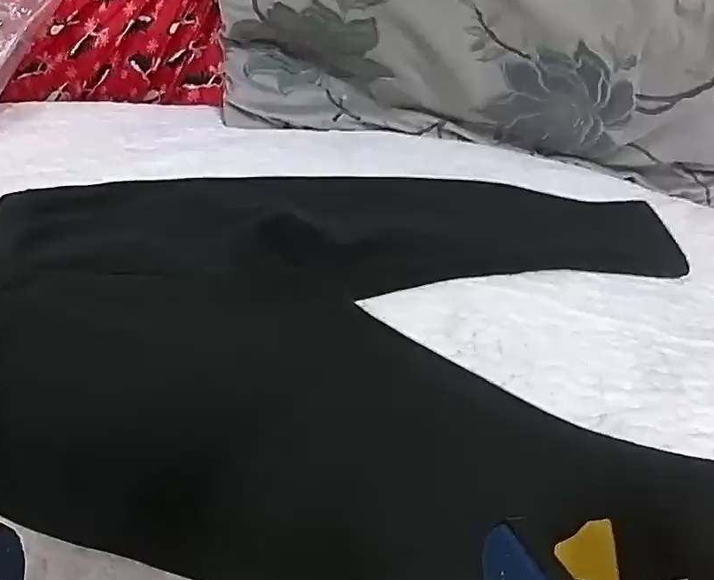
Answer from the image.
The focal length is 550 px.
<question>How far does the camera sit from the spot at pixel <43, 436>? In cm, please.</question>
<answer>25.3 cm</answer>
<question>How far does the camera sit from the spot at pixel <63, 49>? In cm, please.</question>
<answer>59.0 cm</answer>
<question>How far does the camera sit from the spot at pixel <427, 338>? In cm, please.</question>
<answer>34.8 cm</answer>
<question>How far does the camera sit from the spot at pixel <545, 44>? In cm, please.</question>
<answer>49.3 cm</answer>
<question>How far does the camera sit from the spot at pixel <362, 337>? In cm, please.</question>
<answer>32.6 cm</answer>
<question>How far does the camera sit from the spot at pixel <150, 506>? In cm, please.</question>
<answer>23.2 cm</answer>
